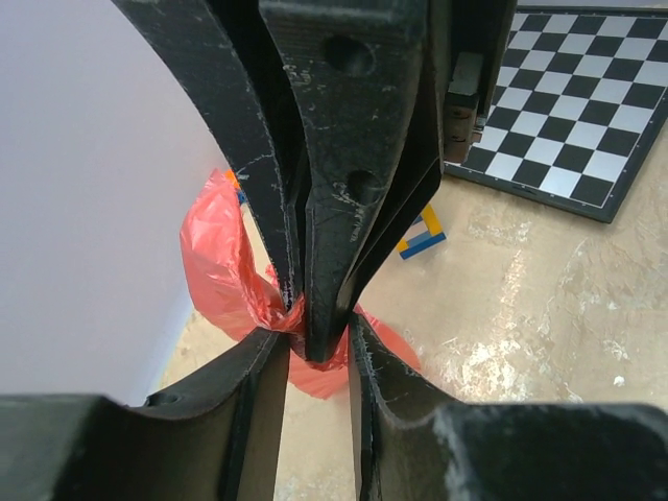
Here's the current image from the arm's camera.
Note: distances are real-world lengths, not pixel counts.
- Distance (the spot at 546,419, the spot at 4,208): 614 mm.
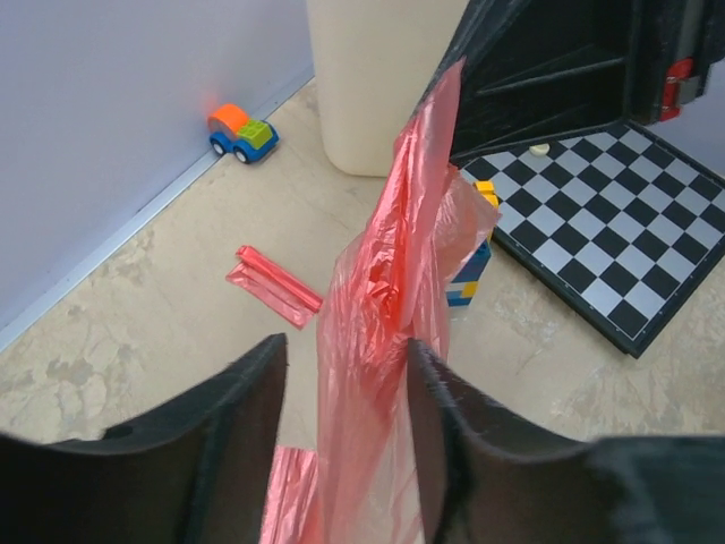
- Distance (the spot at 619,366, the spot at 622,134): 348 mm.
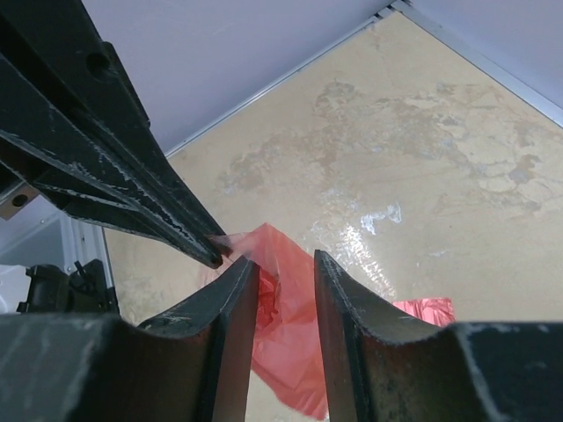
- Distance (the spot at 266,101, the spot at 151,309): 427 mm.
